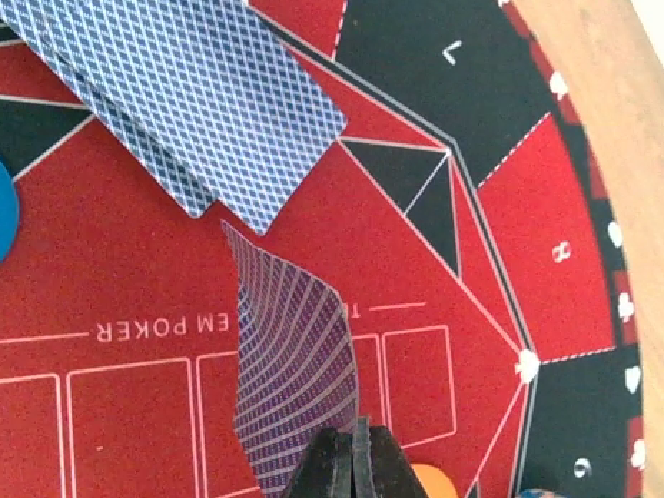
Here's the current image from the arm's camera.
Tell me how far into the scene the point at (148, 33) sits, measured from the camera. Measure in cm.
approximately 17.8 cm
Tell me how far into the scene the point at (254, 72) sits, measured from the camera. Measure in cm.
approximately 19.5 cm
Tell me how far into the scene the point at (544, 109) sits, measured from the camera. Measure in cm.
approximately 29.3 cm
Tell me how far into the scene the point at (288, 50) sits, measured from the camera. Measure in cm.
approximately 20.1 cm
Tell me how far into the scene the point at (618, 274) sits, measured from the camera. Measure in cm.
approximately 31.5 cm
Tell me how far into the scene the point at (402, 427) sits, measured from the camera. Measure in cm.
approximately 21.8 cm
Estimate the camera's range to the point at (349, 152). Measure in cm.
approximately 22.0 cm
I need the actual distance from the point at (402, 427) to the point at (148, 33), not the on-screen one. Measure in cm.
approximately 16.7 cm
